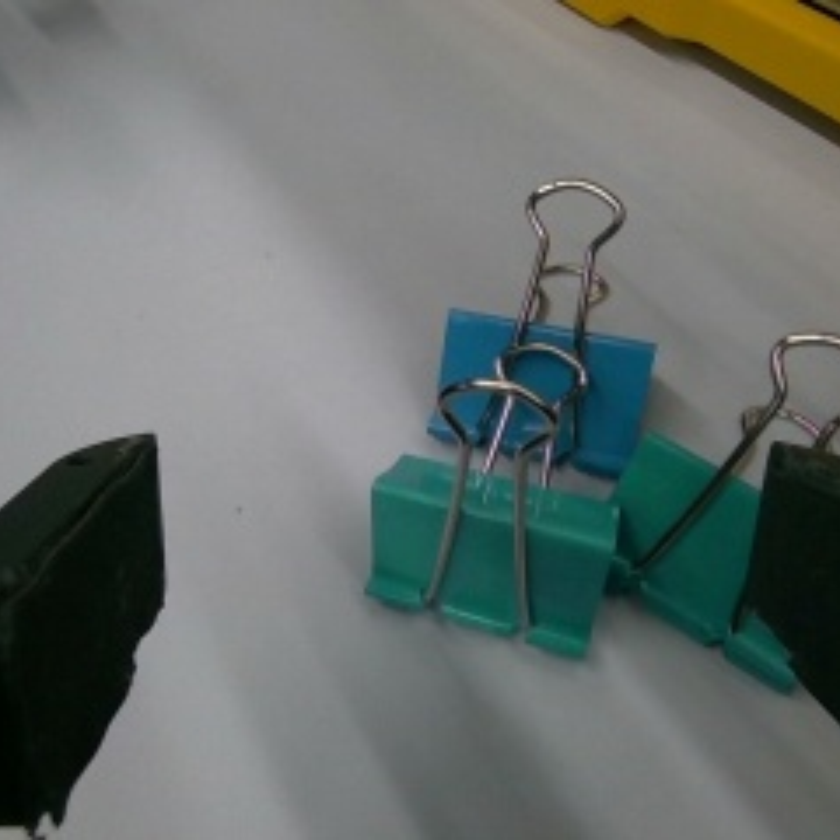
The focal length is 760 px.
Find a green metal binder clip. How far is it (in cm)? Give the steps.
Location: (491, 547)
Opposite edges: (403, 457), (615, 518)
Apparent size = sqrt((615 - 403)^2 + (518 - 457)^2) = 221 px
Physical size: about 3.8 cm
Depth = focal length * physical size / apparent size = 760 * 3.8 / 221 = 13.1 cm
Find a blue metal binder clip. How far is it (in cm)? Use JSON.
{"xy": [596, 432], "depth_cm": 15.1}
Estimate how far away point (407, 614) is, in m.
0.14
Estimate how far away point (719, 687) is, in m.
0.13
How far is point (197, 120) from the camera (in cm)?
23.3
